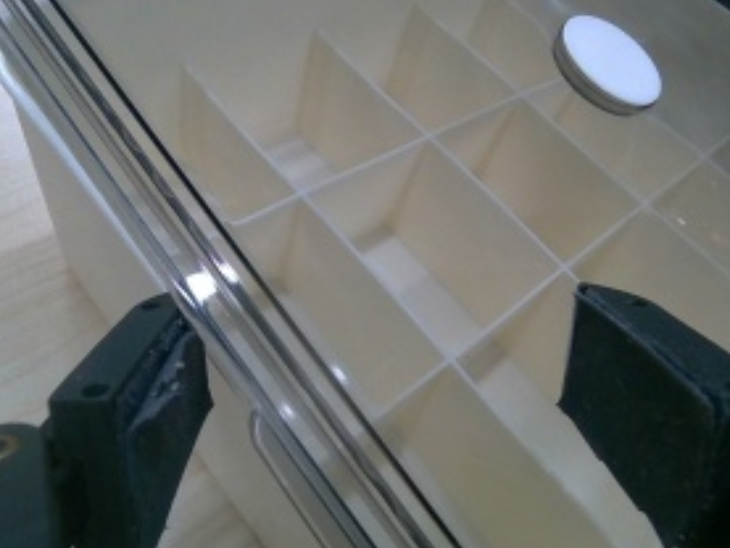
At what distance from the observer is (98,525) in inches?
2.61

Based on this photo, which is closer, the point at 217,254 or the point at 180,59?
the point at 217,254

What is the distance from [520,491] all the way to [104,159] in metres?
0.13

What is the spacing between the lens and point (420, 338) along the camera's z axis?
0.507 ft

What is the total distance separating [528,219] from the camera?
0.818 ft

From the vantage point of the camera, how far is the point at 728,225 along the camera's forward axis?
250mm

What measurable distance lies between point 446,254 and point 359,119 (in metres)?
0.06

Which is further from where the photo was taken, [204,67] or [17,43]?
[204,67]

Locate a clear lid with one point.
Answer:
[697, 156]

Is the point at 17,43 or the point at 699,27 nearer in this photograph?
the point at 17,43

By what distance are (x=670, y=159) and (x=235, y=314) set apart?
0.24m

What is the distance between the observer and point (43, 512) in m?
0.05

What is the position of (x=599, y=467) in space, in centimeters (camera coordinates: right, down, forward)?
(8.2, 6.9, 20.5)

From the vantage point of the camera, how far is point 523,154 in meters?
0.24

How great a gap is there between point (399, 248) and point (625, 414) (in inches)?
5.84

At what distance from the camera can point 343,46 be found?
9.23 inches

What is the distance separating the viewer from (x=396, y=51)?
260 mm

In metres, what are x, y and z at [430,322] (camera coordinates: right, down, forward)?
(0.024, 0.018, 0.215)
